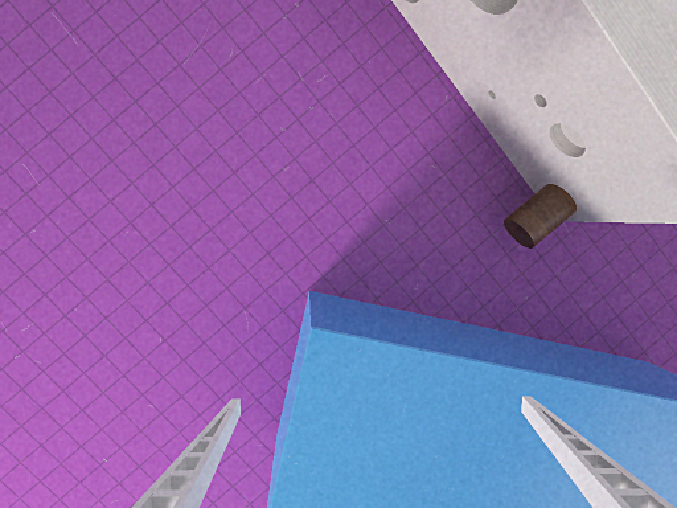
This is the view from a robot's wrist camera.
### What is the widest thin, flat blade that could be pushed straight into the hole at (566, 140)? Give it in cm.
2

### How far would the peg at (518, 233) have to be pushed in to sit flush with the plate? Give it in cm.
3

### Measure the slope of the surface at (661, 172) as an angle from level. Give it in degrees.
90

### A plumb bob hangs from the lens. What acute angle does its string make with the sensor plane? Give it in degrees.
83

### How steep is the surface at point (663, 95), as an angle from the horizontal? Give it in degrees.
0

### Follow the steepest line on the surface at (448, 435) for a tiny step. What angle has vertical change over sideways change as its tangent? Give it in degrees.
0

